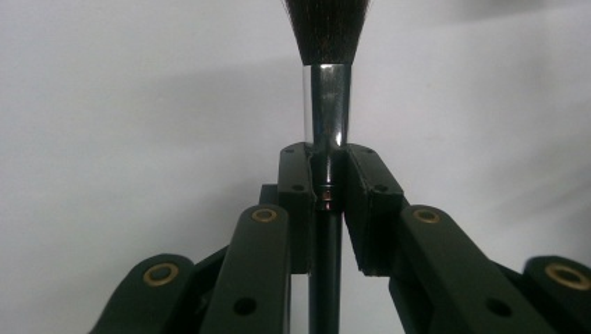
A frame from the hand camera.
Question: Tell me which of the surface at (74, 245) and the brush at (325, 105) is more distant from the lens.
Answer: surface at (74, 245)

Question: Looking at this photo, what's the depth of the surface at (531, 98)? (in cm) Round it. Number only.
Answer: 21

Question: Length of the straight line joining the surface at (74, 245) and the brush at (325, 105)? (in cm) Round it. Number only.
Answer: 12

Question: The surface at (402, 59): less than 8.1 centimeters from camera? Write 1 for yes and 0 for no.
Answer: 0

